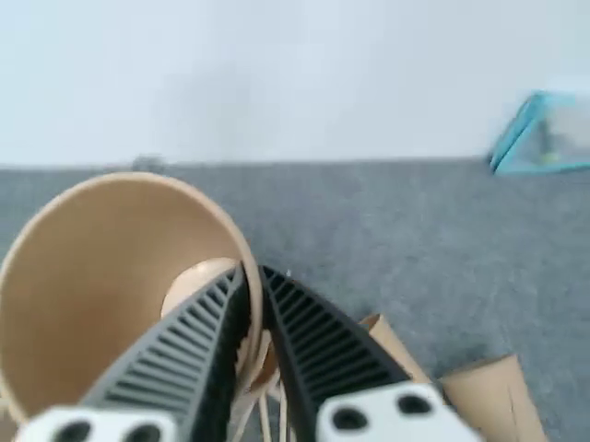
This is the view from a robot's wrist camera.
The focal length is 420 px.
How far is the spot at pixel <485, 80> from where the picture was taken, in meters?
I'd say 0.478 m.

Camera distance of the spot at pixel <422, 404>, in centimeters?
Depth: 7.6 cm.

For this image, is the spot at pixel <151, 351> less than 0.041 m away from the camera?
No.

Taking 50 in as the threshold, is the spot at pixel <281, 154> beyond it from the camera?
No.

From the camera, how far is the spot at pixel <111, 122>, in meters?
Approximately 0.424 m.

